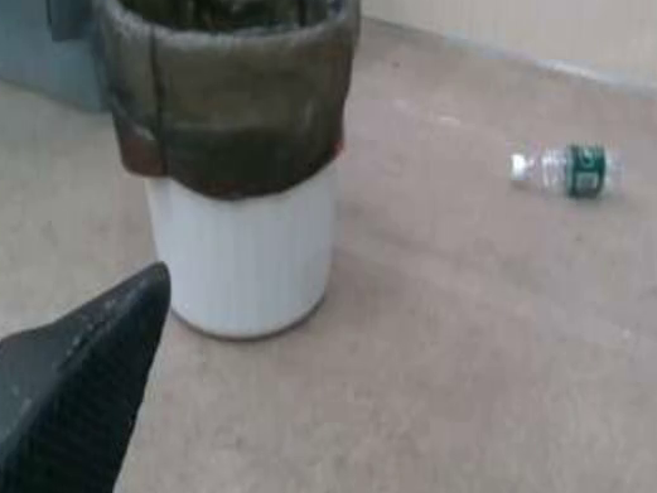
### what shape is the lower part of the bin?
roughly cylindrical

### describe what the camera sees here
A white trash bin with a dark bag folded over its rim stands on a beige floor, with a clear plastic bottle lying on its side to the right and a black gripper finger at the lower left.

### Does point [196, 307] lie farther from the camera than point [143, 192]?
No

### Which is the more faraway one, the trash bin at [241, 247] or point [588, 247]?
Point [588, 247]

